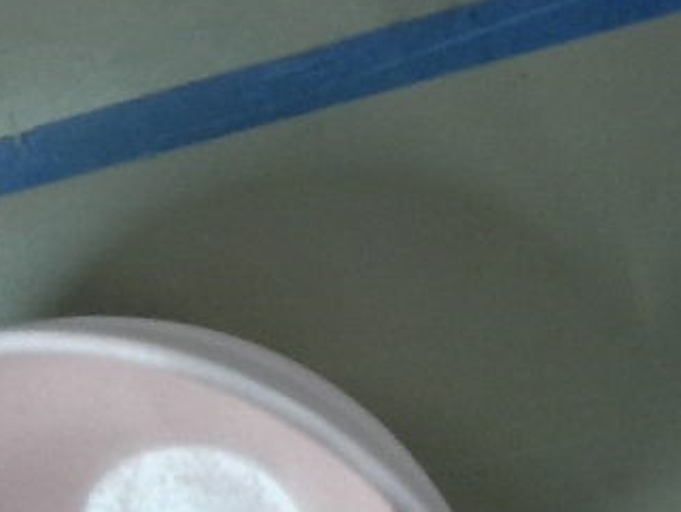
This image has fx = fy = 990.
The camera sees point [276, 222] at a depth of 6.7 inches.
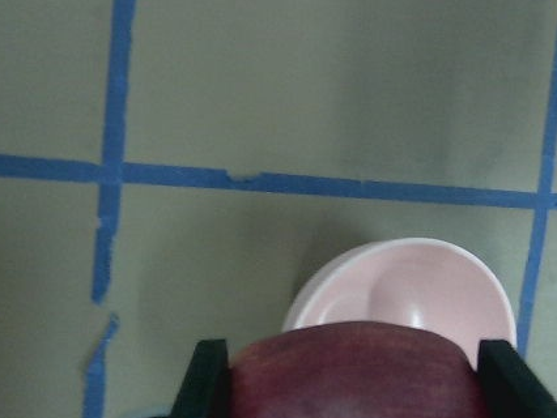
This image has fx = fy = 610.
The camera sees point [220, 146] at a depth of 11.8 inches.
